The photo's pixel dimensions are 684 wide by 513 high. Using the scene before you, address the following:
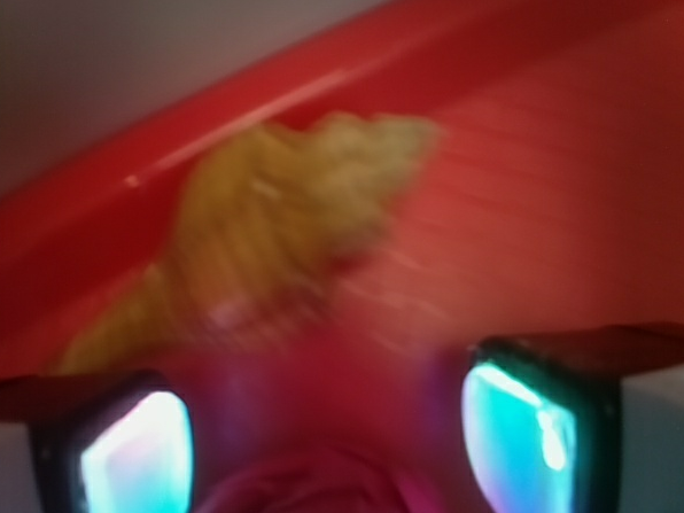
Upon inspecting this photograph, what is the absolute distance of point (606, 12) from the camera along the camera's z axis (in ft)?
0.342

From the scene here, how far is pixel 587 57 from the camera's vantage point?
4.04 inches

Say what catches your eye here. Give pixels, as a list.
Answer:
- cloth ball [316,484]
- shell [284,216]

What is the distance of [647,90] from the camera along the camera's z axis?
101 mm

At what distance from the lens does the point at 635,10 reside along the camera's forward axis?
10.4 centimetres

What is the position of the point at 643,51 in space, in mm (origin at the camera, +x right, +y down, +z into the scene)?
(89, -60, 103)

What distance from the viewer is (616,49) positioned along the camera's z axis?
0.103m

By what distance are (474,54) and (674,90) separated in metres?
0.061

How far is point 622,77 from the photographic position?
0.334 feet

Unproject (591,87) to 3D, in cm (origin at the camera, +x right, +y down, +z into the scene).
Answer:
(6.9, -4.7, 10.1)

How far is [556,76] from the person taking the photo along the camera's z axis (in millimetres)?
102

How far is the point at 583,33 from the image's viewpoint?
103 millimetres
